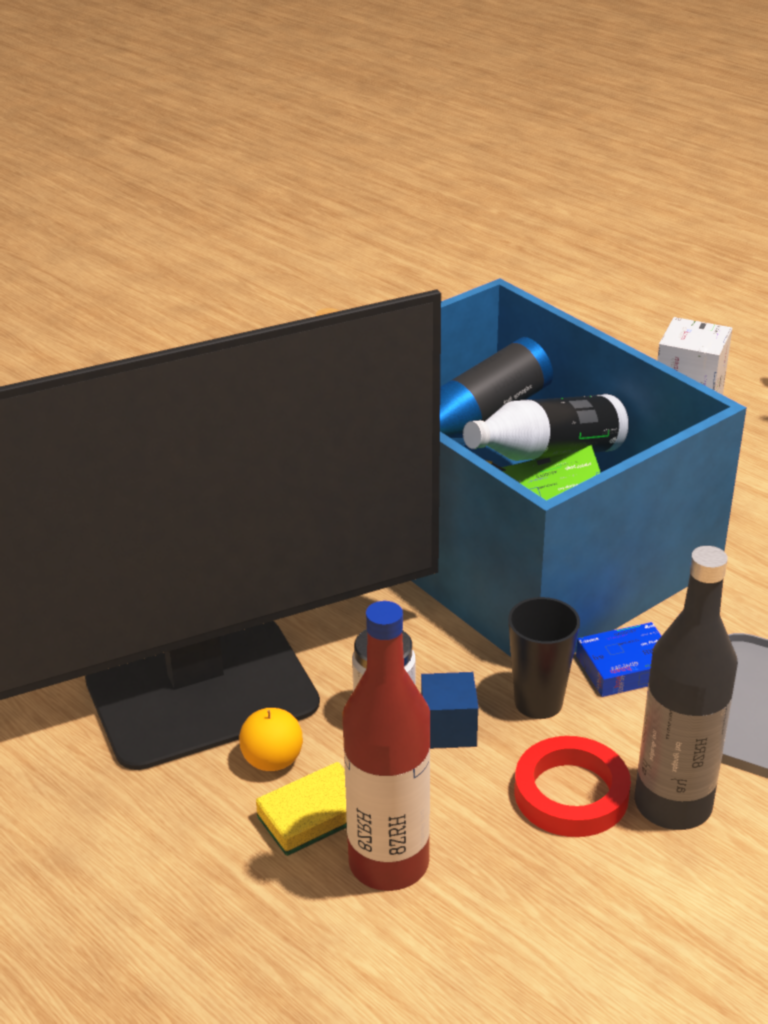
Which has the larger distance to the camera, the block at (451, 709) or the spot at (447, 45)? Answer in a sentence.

The spot at (447, 45) is farther.

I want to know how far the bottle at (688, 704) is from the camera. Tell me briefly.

Roughly 4.3 ft from the viewpoint.

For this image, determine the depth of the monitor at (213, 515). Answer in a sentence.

That's 4.7 ft.

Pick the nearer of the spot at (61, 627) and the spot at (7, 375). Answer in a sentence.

The nearer one is the spot at (61, 627).

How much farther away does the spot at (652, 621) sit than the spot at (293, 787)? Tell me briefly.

0.8 ft behind.

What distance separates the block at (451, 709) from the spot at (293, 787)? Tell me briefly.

Close to 0.6 ft.

